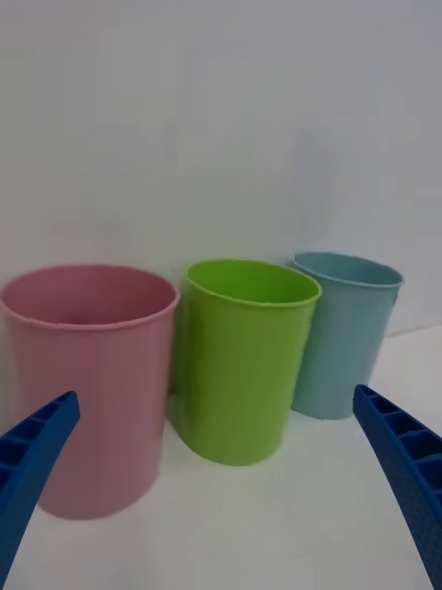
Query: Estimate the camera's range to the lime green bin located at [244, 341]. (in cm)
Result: 38.0 centimetres from the camera.
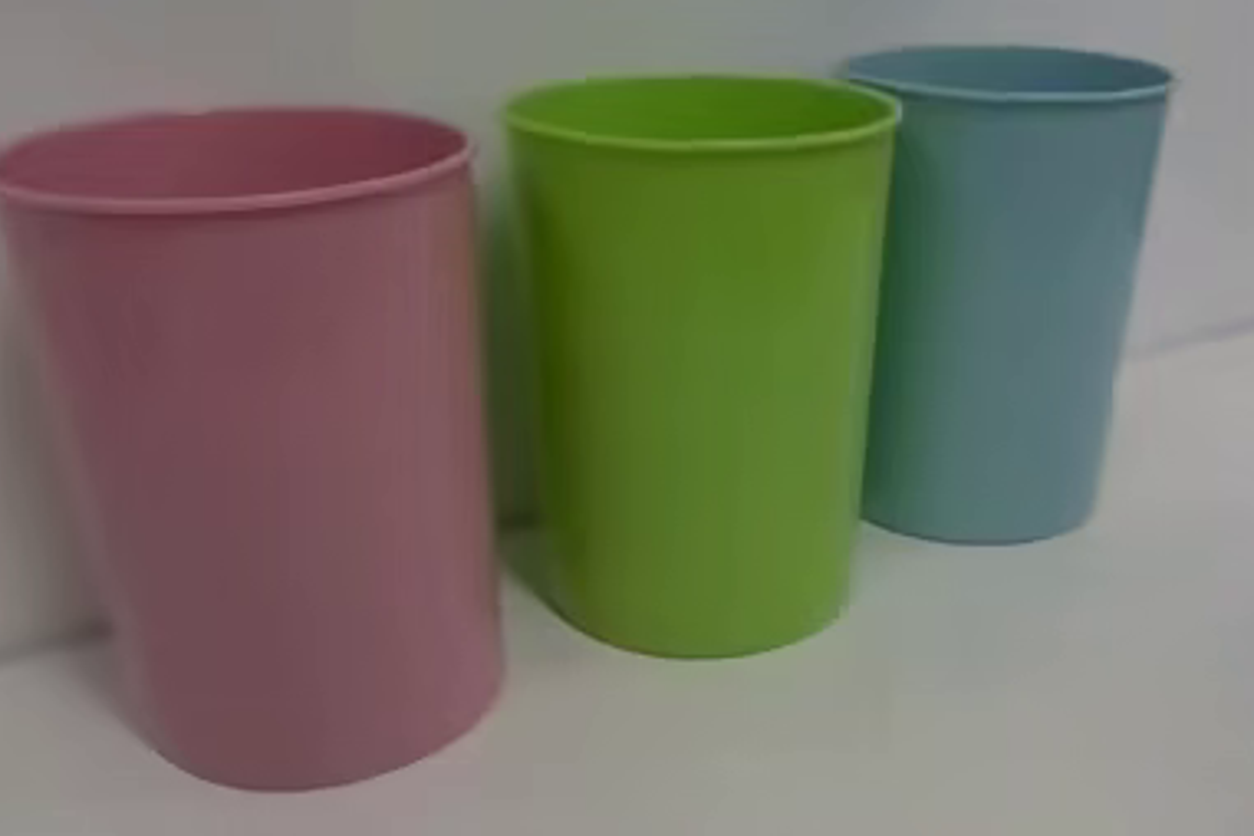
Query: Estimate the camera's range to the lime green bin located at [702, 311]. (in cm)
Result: 49.2 centimetres from the camera.
